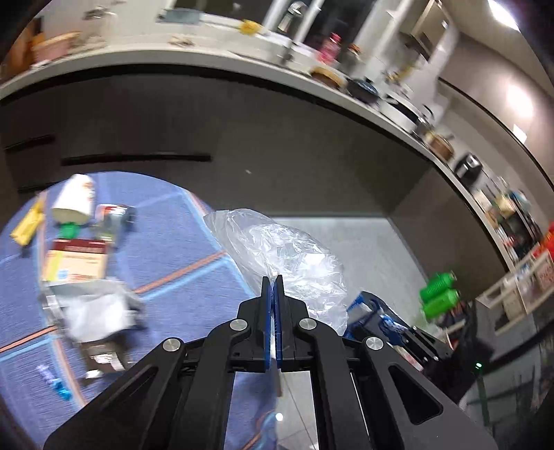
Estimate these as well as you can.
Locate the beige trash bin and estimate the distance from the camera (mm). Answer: Not found.
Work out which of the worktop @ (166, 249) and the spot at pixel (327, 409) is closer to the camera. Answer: spot at pixel (327, 409)
